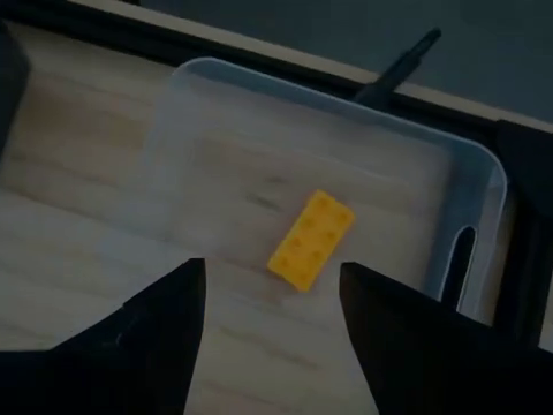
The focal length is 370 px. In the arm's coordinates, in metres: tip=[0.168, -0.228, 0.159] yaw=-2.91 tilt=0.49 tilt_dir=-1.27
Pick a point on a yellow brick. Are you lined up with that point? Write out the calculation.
Yellow brick: pixel (301, 255)
Going straight down, the gripper lands at: (265, 264)
Offset right in the image ≈ 0.024 m
Offset up in the image ≈ 0.006 m
Image right, in the arm's axes = (cos(yaw), sin(yaw)) = (cos(-2.91), sin(-2.91)) = (-0.973, -0.230)
Image up, in the arm's axes = (-sin(yaw), cos(yaw)) = (0.230, -0.973)
Move = offset right × image right + offset up × image up = 0.024 × (-0.973, -0.230) + 0.006 × (0.230, -0.973) = (-0.022, -0.011) m
Target = tip + move = (0.168, -0.228) + (-0.022, -0.011) = (0.146, -0.239) m
Distance to move = √((-0.022)² + (-0.011)²) = 0.025 m
Lined up (within 0.02 m)? 0.025 ≥ 0.02, so no
